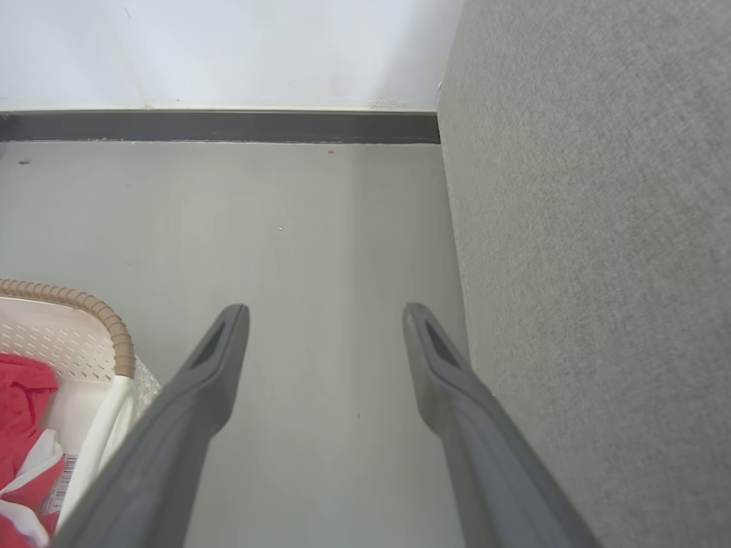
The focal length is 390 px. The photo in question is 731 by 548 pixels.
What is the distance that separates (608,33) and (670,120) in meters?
0.060

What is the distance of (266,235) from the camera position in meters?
0.484

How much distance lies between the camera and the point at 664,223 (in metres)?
0.128

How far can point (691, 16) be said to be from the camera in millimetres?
137

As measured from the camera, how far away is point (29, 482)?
0.949 ft

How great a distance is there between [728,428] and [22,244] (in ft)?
2.145

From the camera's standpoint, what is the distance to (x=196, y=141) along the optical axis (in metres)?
0.576

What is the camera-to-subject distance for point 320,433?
353mm

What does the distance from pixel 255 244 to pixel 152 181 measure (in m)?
0.195

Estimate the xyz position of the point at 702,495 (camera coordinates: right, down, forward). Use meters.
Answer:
(0.090, 0.058, 0.099)

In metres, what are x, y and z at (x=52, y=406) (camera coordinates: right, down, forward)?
(-0.307, 0.129, 0.344)

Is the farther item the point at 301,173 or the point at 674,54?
the point at 301,173

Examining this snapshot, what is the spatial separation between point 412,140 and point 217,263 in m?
0.320

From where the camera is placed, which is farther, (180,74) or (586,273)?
(180,74)

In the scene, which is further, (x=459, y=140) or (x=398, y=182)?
(x=398, y=182)

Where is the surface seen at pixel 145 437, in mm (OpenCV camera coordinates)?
(-39, 29, 63)

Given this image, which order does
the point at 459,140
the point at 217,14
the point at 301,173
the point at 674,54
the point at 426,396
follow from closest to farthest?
the point at 426,396 → the point at 674,54 → the point at 459,140 → the point at 217,14 → the point at 301,173

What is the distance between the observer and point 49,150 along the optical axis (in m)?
0.564

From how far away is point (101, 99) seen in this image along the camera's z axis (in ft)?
1.736

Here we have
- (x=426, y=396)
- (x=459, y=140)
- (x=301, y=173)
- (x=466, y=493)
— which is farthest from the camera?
(x=301, y=173)

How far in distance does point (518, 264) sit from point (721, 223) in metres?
0.105

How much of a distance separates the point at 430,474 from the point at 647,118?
1.002 feet

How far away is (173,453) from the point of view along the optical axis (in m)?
0.061
